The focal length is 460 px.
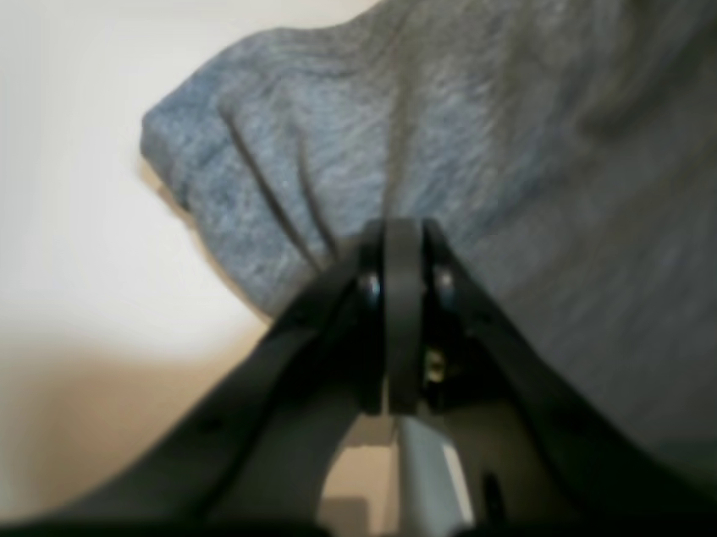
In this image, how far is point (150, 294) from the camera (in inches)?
5.72

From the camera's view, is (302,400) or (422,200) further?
(422,200)

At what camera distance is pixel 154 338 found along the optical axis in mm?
142

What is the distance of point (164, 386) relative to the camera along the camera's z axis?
138mm

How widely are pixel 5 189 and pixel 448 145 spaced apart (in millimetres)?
148

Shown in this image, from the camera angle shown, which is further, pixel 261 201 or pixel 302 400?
pixel 261 201

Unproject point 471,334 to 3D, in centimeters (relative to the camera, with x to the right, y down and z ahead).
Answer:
(2.0, 1.2, 8.0)

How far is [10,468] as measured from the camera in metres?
0.14

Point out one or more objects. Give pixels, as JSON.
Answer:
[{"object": "t-shirt", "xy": [610, 217]}]

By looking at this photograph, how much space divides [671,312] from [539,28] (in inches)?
3.88

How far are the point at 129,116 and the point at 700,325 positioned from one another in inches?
7.53

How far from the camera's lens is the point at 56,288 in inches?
5.97

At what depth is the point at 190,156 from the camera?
145mm

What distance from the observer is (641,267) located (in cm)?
12.7

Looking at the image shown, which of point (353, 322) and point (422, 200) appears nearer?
point (353, 322)

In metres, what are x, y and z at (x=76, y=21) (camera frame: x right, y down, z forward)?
(-0.101, -0.089, 0.175)

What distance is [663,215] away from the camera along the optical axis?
0.13 meters

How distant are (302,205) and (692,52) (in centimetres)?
13.0
